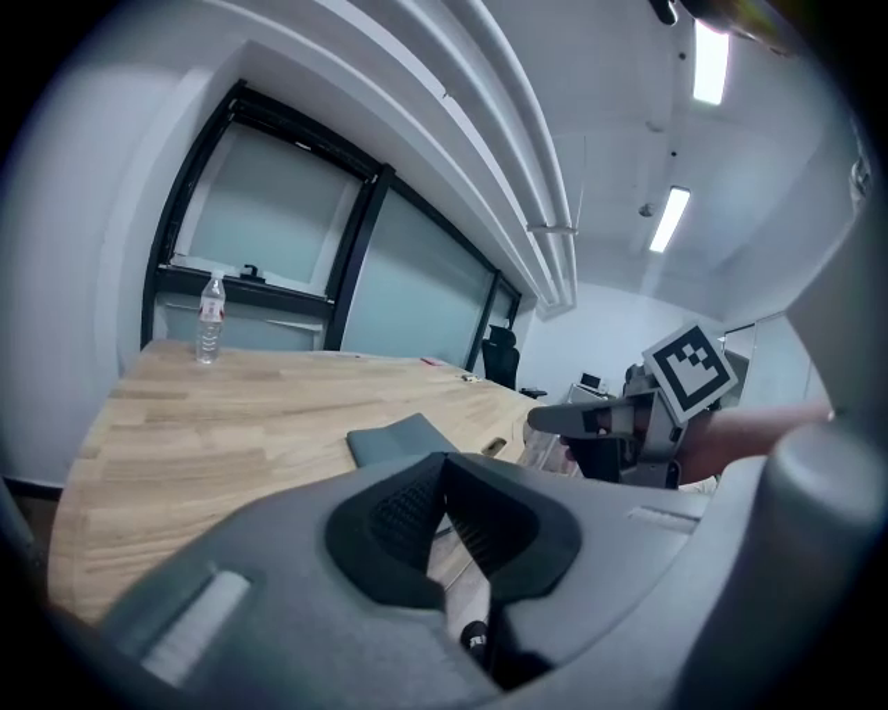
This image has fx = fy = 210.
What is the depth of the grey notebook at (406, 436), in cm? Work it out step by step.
Actual span ~ 16.0 cm
Opposite edges: (348, 447), (439, 431)
Span in the image = sqrt((439 - 348)**2 + (447 - 431)**2) = 92 px
Depth = focal length * actual span / span in the image = 210 * 16.0 / 92 = 36.5 cm
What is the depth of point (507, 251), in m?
1.855
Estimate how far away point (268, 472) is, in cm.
20.4
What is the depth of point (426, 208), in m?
1.347
